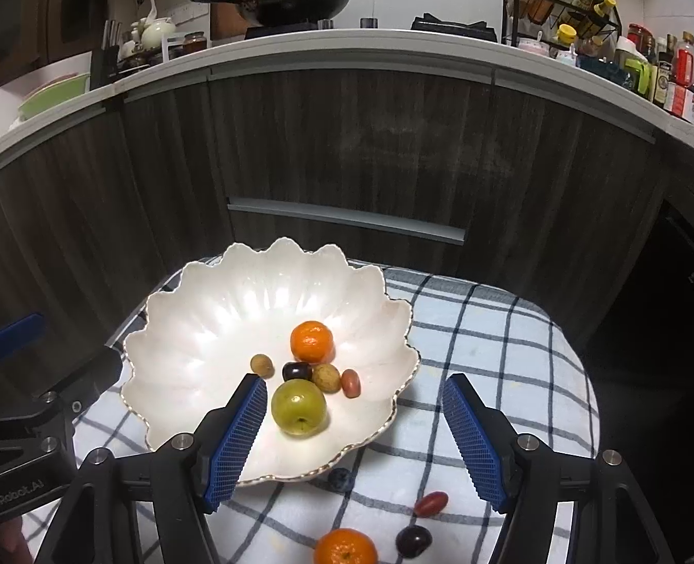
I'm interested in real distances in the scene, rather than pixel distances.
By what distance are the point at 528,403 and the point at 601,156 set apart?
481mm

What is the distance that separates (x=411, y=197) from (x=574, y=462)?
0.603 metres

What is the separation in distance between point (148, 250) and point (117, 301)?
0.694ft

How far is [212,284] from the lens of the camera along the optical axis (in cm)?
35.7

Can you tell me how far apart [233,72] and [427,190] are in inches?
19.00

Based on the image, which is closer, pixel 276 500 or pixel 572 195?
pixel 276 500

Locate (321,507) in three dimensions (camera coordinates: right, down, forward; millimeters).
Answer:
(-22, 184, 212)

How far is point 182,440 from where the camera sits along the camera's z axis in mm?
71

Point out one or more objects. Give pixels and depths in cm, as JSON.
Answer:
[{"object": "checked cloth", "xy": [495, 350], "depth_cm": 33.0}, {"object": "green fruit", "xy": [298, 407], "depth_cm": 23.8}, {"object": "scalloped bowl", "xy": [207, 319], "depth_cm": 34.6}, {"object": "tangerine", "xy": [312, 342], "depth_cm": 30.1}]

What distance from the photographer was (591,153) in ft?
1.380

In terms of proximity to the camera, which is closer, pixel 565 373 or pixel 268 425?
pixel 268 425

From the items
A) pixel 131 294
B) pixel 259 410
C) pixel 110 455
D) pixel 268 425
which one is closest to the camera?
pixel 110 455

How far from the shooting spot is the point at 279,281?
0.381 metres

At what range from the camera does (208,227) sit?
844 mm

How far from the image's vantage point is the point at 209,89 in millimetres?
573

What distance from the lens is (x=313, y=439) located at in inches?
9.90

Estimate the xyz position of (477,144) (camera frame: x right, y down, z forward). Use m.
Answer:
(0.235, -0.251, 0.503)

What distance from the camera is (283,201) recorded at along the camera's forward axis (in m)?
0.717
